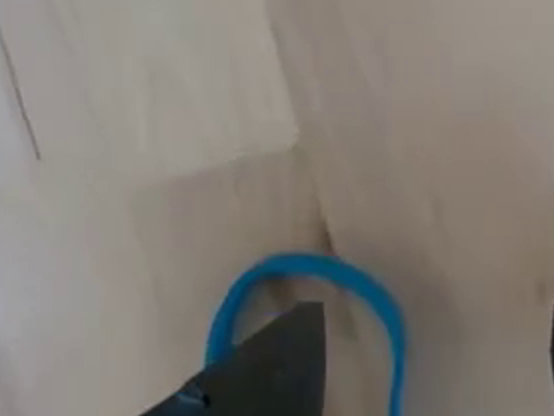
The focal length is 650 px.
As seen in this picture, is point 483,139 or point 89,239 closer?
point 483,139

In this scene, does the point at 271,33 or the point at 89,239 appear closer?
the point at 271,33

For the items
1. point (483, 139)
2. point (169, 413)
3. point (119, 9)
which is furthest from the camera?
point (119, 9)

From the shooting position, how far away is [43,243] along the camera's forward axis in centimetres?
18.3

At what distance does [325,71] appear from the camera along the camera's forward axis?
0.156 m

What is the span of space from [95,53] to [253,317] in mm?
77

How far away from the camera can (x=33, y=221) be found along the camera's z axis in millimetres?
184

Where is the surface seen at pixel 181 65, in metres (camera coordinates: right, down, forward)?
(-0.023, -0.035, 0.167)

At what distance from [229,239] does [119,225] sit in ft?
0.098

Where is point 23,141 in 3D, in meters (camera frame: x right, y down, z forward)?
(-0.064, -0.017, 0.182)

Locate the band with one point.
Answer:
(349, 345)

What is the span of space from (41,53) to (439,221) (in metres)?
0.109

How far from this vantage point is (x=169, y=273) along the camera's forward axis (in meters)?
0.173

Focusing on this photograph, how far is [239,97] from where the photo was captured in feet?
0.534

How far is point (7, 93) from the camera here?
182mm

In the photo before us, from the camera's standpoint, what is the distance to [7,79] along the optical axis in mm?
181

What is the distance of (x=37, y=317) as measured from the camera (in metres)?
0.186

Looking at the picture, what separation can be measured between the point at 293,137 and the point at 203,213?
30mm
